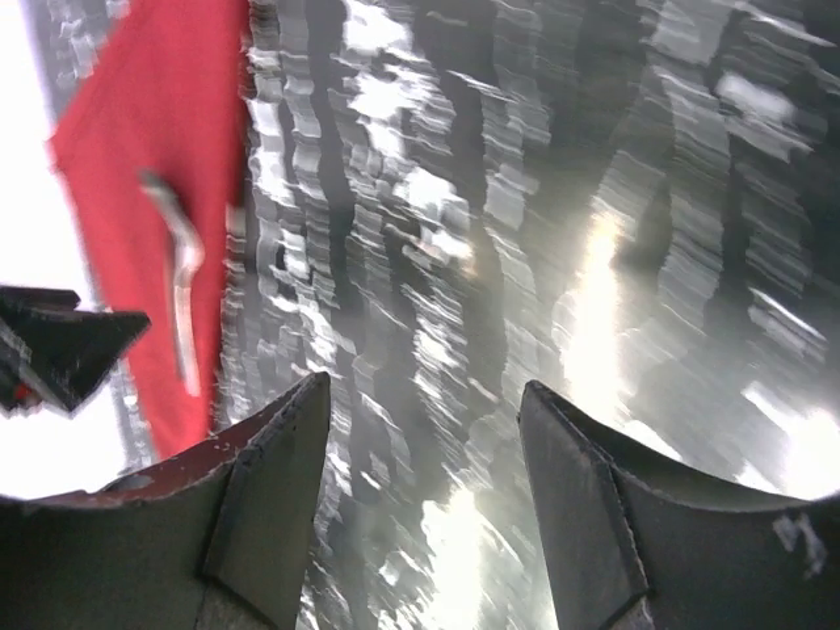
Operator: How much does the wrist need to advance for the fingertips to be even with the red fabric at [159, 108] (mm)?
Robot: About 300 millimetres along the axis.
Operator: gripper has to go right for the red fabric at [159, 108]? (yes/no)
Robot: no
